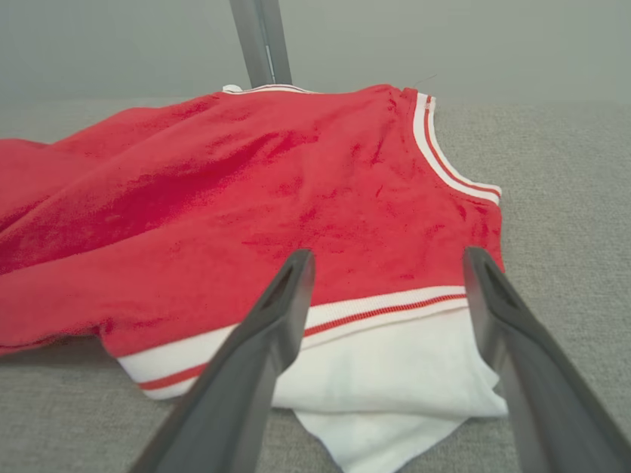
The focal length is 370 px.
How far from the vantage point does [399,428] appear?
0.137 meters

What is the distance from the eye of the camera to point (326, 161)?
233 mm

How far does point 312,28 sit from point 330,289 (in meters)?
0.527

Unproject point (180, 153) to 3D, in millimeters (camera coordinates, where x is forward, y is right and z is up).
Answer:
(220, -75, 47)

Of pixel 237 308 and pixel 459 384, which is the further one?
pixel 237 308

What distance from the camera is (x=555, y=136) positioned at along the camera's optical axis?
0.266 m

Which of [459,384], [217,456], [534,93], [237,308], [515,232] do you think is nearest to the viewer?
[217,456]

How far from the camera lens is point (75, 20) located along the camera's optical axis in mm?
612

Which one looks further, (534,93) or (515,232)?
(534,93)

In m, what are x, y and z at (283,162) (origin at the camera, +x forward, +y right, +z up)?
(0.239, -0.019, 0.047)

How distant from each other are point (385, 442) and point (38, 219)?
19.0 cm

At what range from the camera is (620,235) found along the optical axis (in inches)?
7.43

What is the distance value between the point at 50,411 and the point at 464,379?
0.538 feet

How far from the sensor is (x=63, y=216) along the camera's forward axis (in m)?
0.198

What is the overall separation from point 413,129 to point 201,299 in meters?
0.184

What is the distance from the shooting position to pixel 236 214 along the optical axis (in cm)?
19.9

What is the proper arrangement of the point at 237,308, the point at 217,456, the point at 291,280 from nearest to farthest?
the point at 217,456
the point at 291,280
the point at 237,308

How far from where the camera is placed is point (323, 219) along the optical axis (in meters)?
0.203

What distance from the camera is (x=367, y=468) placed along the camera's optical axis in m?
0.131

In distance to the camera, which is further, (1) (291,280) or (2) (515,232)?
(2) (515,232)

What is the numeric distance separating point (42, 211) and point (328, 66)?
1.668ft

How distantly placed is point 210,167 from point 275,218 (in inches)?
2.13

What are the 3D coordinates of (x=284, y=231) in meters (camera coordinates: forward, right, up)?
(0.195, -0.015, 0.002)
